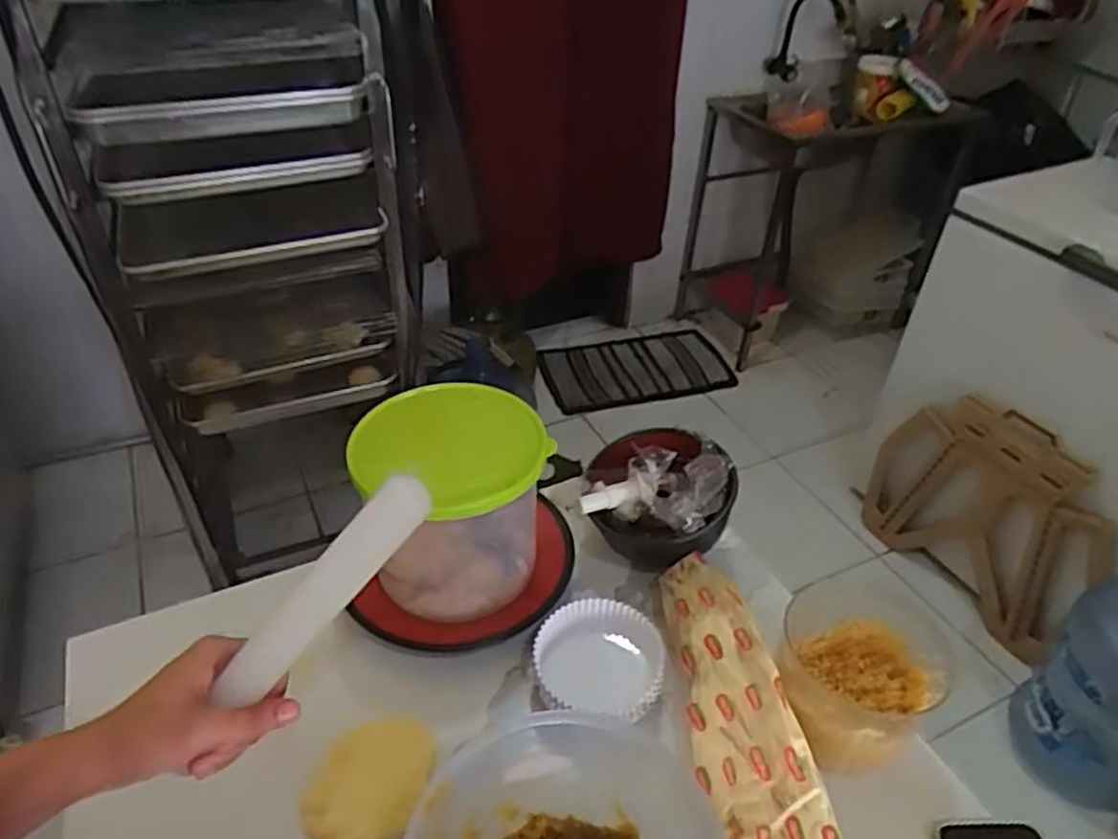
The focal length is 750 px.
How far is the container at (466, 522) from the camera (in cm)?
64.4
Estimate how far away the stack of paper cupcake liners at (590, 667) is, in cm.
60.2
